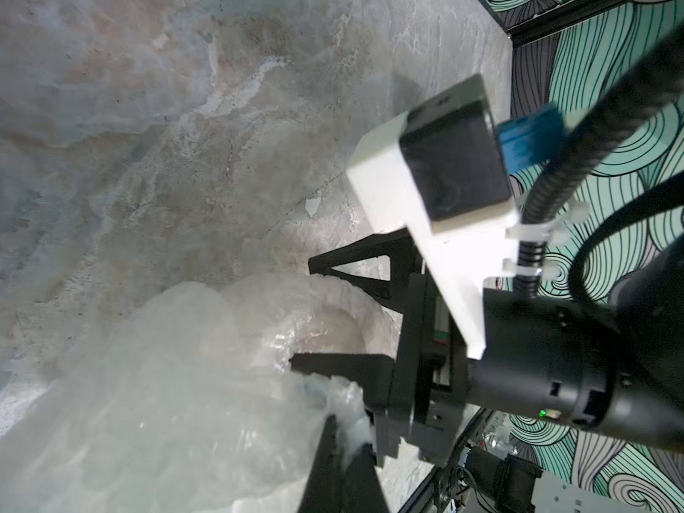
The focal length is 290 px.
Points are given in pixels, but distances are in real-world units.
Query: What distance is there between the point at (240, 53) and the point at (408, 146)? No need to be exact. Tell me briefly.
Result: Around 192 mm, point to point.
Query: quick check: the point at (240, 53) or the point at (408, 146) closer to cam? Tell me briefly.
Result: The point at (408, 146) is nearer.
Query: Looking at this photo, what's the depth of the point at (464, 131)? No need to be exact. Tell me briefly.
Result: Depth: 79 mm.
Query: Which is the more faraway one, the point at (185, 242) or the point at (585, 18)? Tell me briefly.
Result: The point at (585, 18) is the more distant one.
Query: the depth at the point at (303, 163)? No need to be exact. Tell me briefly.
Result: Approximately 256 mm.
